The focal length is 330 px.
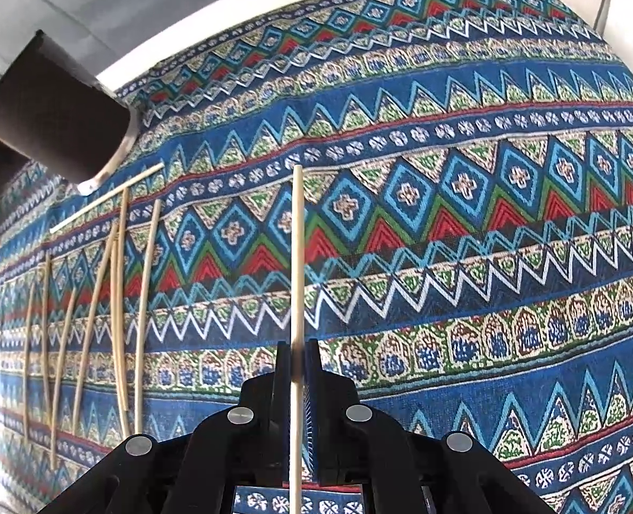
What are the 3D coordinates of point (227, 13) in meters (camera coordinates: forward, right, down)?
(0.352, -0.116, -0.343)

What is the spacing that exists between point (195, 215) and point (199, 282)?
5.0 cm

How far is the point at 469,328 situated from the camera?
0.151 m

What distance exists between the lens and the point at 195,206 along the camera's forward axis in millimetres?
225

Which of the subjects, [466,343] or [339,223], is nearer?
[466,343]

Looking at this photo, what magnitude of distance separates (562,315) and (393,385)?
0.328ft

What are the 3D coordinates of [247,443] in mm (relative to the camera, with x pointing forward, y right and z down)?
(69, -16, 45)

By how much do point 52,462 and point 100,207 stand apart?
275 mm

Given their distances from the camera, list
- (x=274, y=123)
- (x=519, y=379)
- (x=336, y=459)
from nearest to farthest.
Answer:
(x=336, y=459)
(x=519, y=379)
(x=274, y=123)

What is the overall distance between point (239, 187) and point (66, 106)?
0.196 metres

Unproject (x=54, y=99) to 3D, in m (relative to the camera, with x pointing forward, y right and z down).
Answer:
(0.197, -0.231, -0.147)

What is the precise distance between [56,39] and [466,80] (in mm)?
574

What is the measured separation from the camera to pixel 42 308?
0.257m

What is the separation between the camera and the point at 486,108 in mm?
186

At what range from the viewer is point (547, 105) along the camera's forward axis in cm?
17.3

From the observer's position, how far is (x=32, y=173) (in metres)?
0.385

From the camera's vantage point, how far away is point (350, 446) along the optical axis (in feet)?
0.229

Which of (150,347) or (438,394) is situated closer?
(438,394)

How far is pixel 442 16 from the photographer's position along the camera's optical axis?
0.220 meters

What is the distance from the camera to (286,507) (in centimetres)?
14.4

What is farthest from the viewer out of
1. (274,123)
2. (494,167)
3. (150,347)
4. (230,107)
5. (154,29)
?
(154,29)

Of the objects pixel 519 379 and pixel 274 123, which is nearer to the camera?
pixel 519 379

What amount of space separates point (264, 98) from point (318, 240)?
0.140 metres
